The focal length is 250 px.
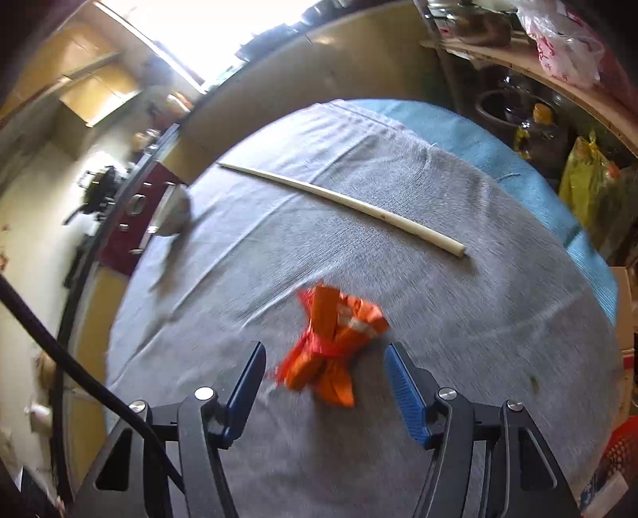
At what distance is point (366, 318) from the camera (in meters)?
0.138

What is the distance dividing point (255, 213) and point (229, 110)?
119.6cm

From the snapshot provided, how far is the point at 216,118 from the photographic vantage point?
1051 millimetres

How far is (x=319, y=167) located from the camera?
10.40 inches

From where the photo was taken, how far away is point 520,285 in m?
0.105

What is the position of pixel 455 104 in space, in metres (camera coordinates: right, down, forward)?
(0.452, -0.600, 0.581)

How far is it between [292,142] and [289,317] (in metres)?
0.288

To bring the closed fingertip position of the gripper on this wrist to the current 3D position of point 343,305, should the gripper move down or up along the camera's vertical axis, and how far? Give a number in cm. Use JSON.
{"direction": "up", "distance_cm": 2.2}

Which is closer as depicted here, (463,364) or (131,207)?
(463,364)

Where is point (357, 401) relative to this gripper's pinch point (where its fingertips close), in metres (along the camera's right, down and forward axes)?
(0.020, 0.038, 0.008)

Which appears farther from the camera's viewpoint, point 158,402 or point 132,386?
point 132,386

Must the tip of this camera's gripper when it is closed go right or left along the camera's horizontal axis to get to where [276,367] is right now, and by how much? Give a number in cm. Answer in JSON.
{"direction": "left", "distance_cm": 3.7}

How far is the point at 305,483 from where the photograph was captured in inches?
4.90

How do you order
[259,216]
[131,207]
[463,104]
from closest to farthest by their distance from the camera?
[259,216] < [463,104] < [131,207]

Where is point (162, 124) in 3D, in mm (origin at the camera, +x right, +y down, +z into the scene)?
(-1192, -1166, 1252)

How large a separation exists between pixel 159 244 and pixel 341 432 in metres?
0.579

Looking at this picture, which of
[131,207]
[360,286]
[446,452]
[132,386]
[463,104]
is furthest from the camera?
[131,207]

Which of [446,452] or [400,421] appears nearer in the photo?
[446,452]

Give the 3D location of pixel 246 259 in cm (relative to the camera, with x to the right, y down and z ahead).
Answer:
(-8.3, -2.3, 25.7)

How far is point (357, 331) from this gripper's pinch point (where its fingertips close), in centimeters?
2.1

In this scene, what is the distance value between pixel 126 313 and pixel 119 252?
1.080ft

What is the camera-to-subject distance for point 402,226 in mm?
169

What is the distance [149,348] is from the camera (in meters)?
0.316

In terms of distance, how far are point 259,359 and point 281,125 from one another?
1.526 ft

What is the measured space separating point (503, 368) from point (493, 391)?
0.013m

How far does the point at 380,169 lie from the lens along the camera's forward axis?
211mm

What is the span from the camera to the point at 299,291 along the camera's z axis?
199 mm
